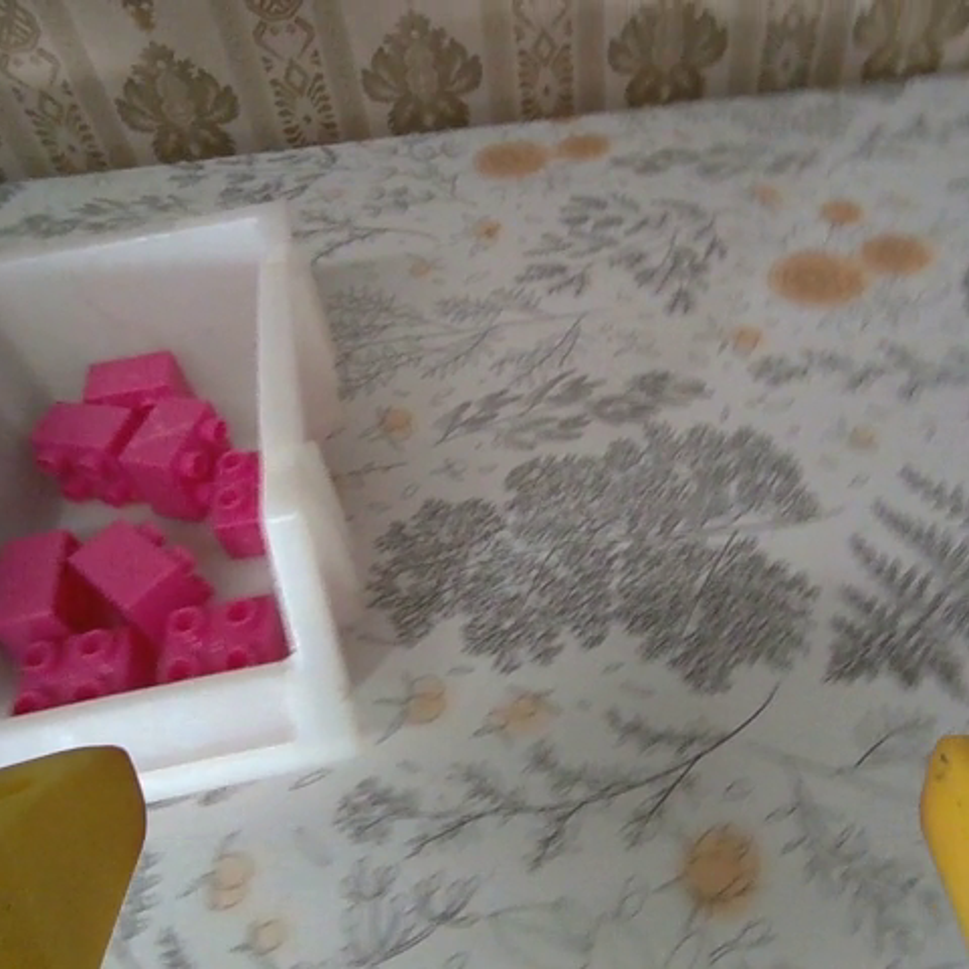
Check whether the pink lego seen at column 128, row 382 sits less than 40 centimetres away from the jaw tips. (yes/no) Yes
